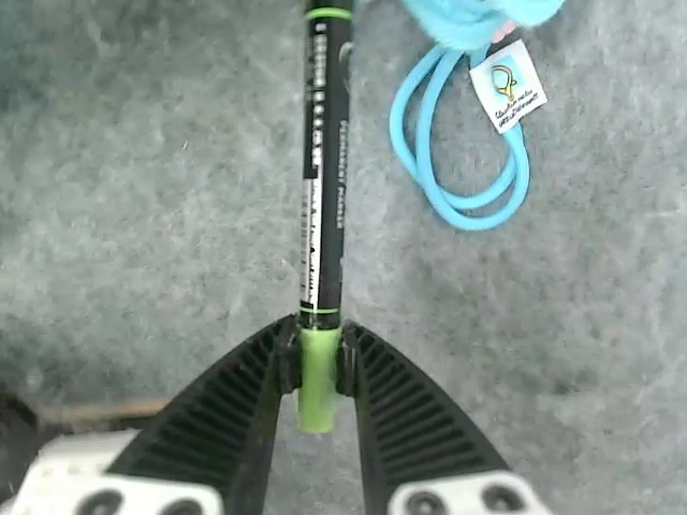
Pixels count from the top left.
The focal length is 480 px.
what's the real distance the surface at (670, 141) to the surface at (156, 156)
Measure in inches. 8.9 inches
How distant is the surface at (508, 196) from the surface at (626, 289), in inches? 3.1 inches
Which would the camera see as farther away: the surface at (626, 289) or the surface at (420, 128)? the surface at (626, 289)
